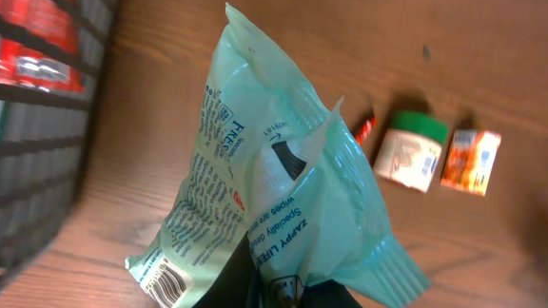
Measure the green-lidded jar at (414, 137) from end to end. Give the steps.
Actual size ~ 8.3 cm
Edge pixels: (399, 182), (423, 114)
Size in the image = sqrt((423 - 399)**2 + (182 - 114)**2) = 72 px
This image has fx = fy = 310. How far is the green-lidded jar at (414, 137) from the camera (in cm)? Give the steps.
Distance = focal length * actual size / size in the image = 310 * 8.3 / 72 = 35.7 cm
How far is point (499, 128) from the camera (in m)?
0.429
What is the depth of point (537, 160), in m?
0.436
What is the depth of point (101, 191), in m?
0.365
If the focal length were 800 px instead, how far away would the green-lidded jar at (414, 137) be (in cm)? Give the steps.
Distance = focal length * actual size / size in the image = 800 * 8.3 / 72 = 92.2 cm
